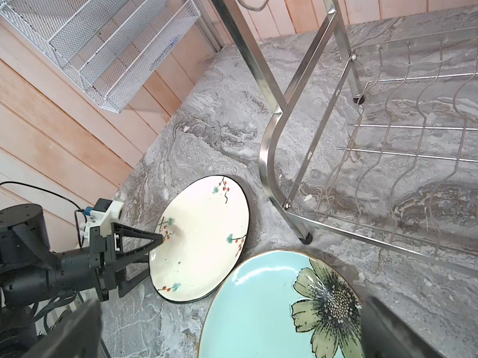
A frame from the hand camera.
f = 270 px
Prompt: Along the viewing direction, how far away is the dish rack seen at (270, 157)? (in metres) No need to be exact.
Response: ~0.28 m

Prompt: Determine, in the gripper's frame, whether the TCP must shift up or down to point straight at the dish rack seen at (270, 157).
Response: down

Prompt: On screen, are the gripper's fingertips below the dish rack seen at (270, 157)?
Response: yes

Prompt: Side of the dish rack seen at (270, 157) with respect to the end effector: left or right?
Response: right

